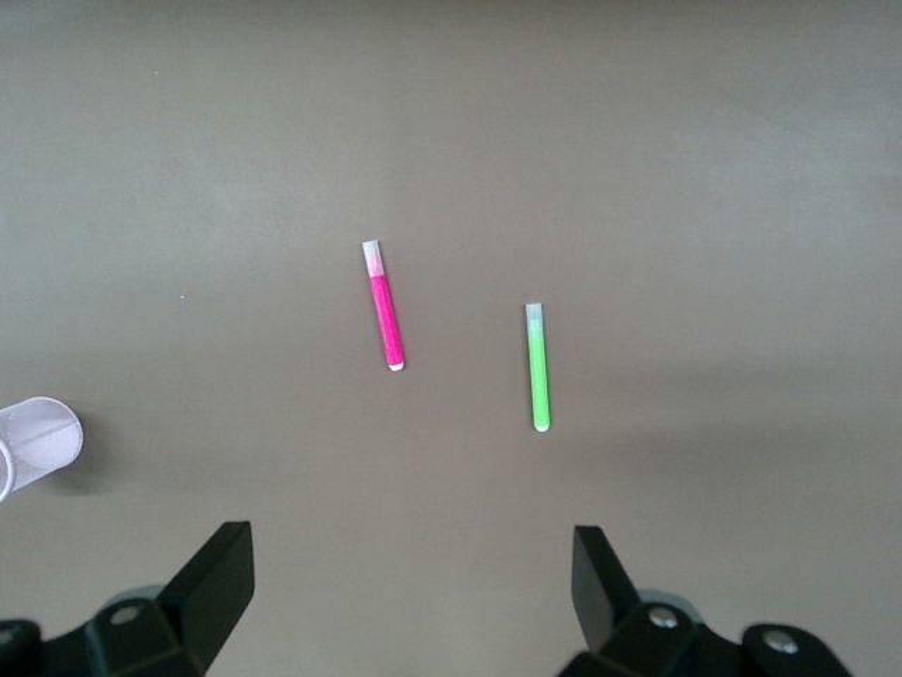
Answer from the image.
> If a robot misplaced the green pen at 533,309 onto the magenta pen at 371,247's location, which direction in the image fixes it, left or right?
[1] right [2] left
1
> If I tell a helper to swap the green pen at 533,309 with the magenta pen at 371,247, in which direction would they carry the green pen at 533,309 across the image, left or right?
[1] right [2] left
2
